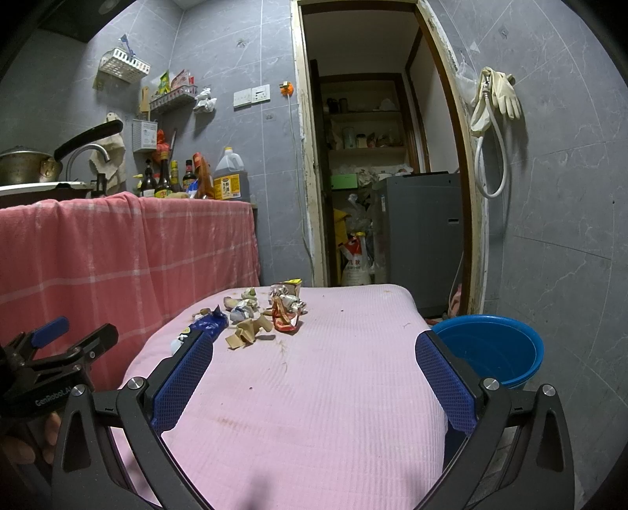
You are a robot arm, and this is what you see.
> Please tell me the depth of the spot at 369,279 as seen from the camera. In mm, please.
approx. 1886mm
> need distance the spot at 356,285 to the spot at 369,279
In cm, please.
approx. 11.7cm
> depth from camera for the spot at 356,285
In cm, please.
approx. 187.1cm
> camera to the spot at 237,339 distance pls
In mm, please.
approx. 303mm
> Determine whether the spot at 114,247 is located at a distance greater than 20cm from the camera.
yes
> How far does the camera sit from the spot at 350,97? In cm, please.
approx. 196.0cm
